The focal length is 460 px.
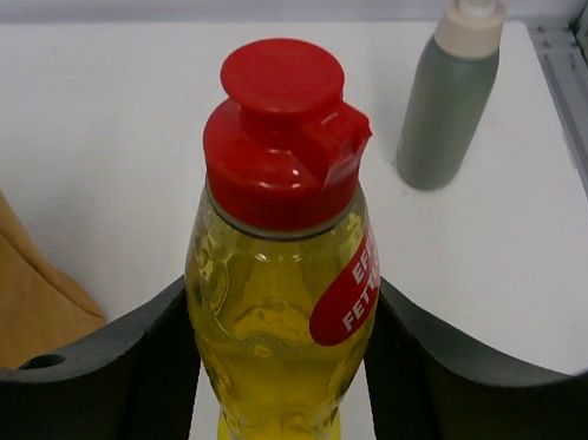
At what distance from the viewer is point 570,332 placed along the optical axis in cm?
35.8

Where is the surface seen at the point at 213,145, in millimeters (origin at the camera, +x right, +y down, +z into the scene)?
(-14, -13, 82)

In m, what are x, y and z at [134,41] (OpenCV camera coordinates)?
(-0.202, -0.225, 0.577)

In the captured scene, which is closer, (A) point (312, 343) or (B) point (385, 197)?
(A) point (312, 343)

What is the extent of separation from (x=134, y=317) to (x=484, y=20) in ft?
1.021

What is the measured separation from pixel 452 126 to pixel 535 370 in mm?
324

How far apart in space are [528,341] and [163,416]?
0.339 meters

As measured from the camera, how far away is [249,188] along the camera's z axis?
3.13 inches

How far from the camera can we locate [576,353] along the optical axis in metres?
0.349

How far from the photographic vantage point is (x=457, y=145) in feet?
1.269

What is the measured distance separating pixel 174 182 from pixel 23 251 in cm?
21.0

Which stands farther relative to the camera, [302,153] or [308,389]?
[308,389]

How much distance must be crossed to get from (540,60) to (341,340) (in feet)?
1.874

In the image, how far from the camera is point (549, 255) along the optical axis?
15.52 inches

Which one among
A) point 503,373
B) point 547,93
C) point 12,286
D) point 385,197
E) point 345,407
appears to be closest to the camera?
point 503,373

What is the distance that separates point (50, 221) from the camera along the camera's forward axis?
43.0 cm

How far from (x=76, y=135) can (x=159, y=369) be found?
0.467m

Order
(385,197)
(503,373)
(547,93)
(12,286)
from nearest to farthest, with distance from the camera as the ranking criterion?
(503,373)
(12,286)
(385,197)
(547,93)

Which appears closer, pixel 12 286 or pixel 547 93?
pixel 12 286

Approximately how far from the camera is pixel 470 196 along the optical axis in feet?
1.406

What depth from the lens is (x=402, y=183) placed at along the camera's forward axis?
1.440ft

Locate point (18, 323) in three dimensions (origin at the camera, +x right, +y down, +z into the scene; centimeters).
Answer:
(-15.1, 5.7, 24.9)

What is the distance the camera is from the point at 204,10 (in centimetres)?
60.2
